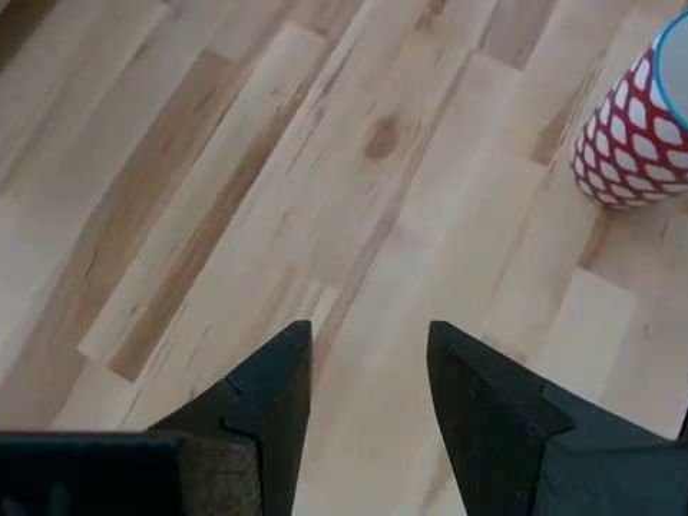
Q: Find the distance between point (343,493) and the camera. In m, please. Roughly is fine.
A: about 0.28 m
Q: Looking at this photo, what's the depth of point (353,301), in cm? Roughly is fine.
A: about 30 cm
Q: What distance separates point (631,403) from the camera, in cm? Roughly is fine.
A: about 29 cm
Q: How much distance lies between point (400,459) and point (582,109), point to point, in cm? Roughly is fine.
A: about 28 cm
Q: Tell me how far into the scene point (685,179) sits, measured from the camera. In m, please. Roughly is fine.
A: about 0.25 m
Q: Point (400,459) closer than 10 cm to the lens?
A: no
